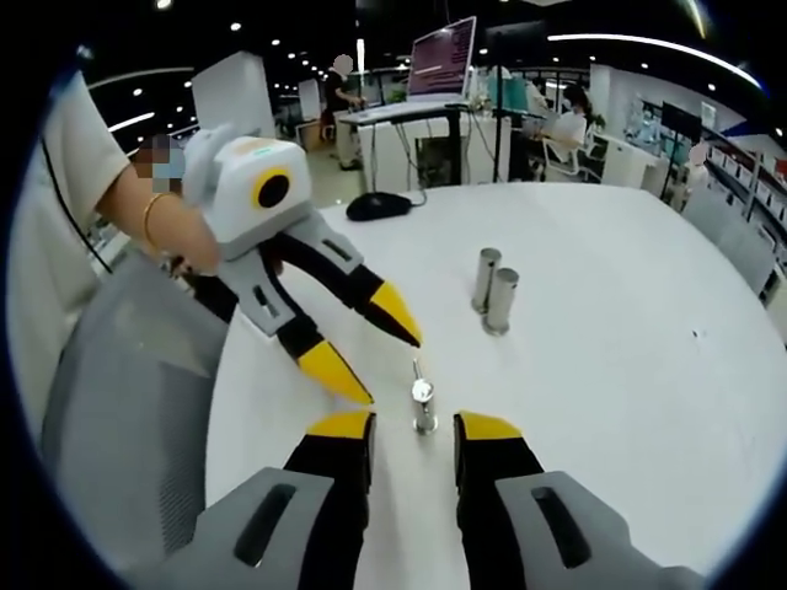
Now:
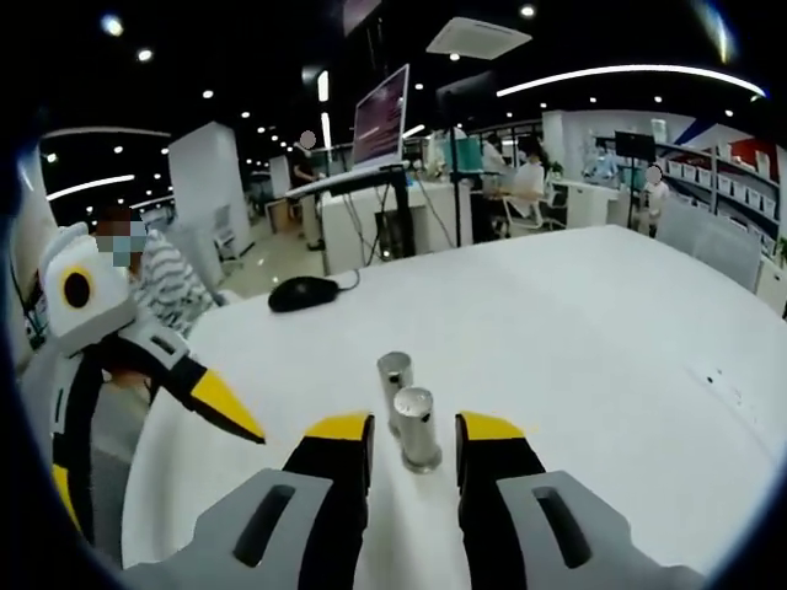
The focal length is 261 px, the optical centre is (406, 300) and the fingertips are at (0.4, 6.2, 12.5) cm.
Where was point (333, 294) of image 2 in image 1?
[407, 208]
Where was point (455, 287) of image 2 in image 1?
[507, 216]
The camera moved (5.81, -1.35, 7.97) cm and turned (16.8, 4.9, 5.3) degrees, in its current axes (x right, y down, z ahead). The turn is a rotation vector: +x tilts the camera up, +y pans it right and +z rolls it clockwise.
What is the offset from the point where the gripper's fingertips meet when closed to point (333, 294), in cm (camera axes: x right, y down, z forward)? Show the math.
Same point in image 1: (407, 208)
Lens distortion: small
Corrected for the turn = (407, 208) rotated by (-16.8, -4.9, -5.3) degrees = (380, 289)
Shift in x = 380 − 333 = 47 px
Pixels from centre = 380 − 406 = -26 px
Depth = (focal length × move right − pixels from centre × move ahead) / shift = (261 × 5.81 − (-26) × 7.97) / 47 = (1516.41 − (-207.22)) / 47 = 1723.63 / 47 = 36.7 cm
Right of the camera ≈ -10.6 cm
Down from the camera ≈ -0.8 cm
From the fingertips = (right, down, depth) − fingertips = (-10.6, -0.8, 36.7) − (0.4, 6.2, 12.5) = (-11.0, -7.0, 24.2) cm
Would closing now pinch that exact spot? no
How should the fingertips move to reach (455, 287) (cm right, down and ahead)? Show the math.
Same point in image 1: (507, 216)
Lens distortion: too large to triangulate
Depth by eye ≈ 36.2 cm
Right of the camera = (x − centre x) × depth / focal length = (455 − 406) × 36.2 / 261 = 6.8 cm
Down from the camera = (y − centre y) × depth / focal length = (287 − 300) × 36.2 / 261 = -1.8 cm
From the fingertips = (right, down, depth) − fingertips = (6.8, -1.8, 36.2) − (0.4, 6.2, 12.5) = (6.4, -8.0, 23.7) cm
Would closing now pinch that exact spot? no
